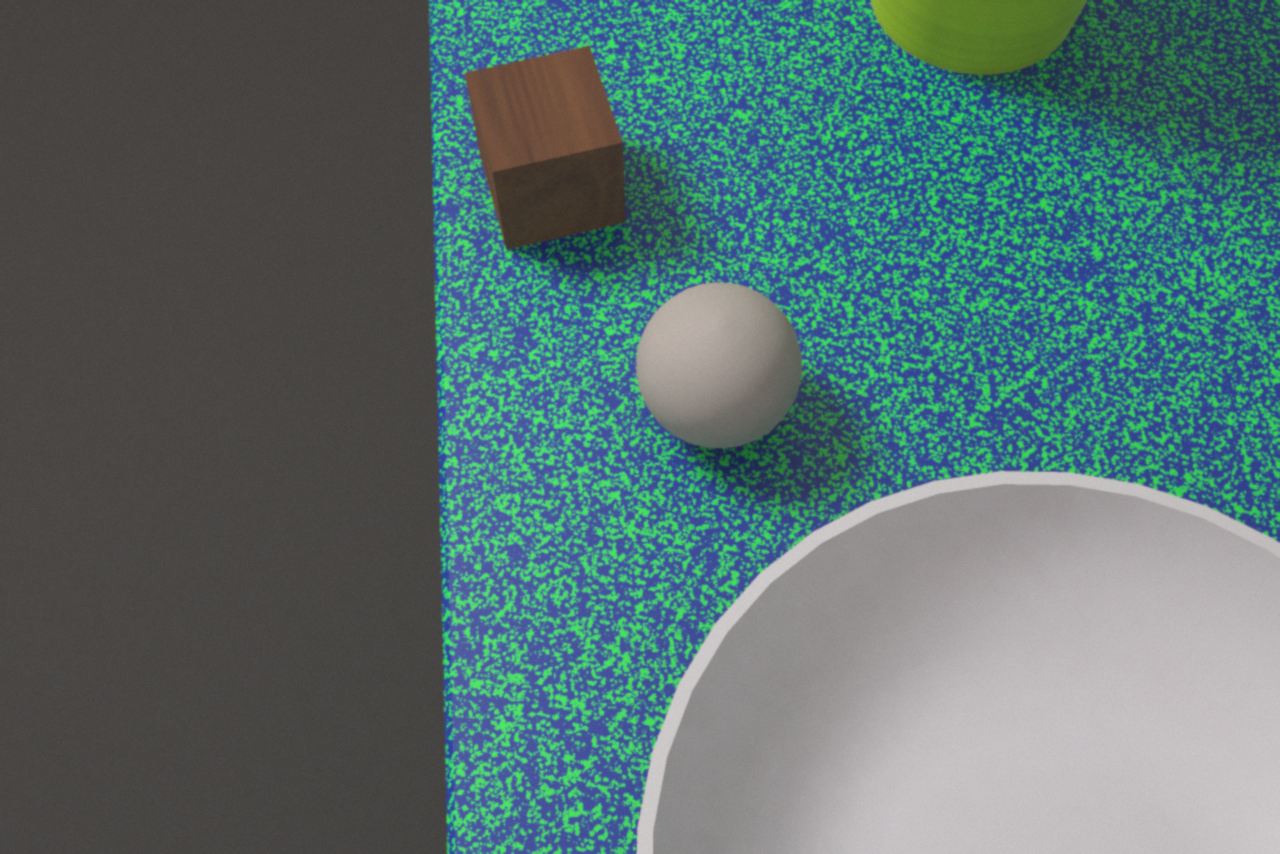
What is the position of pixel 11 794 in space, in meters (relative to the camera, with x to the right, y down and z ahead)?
(-0.450, 0.263, 0.961)

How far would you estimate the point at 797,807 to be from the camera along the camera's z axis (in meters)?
0.286

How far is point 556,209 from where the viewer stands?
0.354 metres

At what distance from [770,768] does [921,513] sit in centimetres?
6.3

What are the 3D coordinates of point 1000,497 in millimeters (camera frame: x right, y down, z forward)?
(78, 15, 290)

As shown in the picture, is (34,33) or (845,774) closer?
(845,774)

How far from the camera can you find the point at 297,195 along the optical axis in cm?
120.4

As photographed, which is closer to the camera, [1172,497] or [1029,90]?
[1172,497]

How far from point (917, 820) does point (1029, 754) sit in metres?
0.030

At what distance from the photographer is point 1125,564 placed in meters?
0.295

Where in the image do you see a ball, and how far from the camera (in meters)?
[719, 365], 0.303 meters

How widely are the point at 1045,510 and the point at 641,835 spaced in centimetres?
11.2

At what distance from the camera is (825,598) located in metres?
0.290

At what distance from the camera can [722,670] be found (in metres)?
0.275

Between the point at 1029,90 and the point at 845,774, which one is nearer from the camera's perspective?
the point at 845,774

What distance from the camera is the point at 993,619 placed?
11.85 inches

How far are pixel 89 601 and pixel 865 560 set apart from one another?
0.881 m

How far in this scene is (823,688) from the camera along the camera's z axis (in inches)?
11.54
